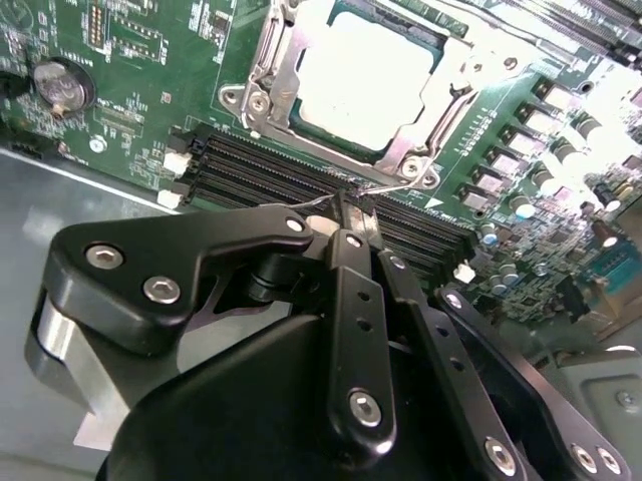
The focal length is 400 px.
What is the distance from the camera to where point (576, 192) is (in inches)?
7.05

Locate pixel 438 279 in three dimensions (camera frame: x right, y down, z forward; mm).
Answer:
(62, 21, 206)

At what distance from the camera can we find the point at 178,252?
8.2 cm

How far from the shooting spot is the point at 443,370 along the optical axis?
0.080 metres

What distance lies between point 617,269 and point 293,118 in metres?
0.176

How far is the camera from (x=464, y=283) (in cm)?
19.6

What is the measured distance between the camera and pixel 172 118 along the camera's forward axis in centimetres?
17.2

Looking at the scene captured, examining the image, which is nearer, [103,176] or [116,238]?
[116,238]

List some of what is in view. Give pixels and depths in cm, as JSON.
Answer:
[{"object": "cpu locking lever", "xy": [385, 187], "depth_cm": 18.3}, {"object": "cpu cover", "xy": [284, 91], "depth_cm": 15.3}]

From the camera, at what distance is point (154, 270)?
7.5cm

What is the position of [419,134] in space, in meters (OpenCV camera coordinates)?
(0.040, -0.042, 0.161)

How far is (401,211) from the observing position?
0.191 metres

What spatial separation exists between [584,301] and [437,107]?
0.129 meters

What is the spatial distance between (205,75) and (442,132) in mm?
99

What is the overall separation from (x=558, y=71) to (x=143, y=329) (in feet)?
0.535

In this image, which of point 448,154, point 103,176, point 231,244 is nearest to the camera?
point 231,244

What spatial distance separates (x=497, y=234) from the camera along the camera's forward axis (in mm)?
195
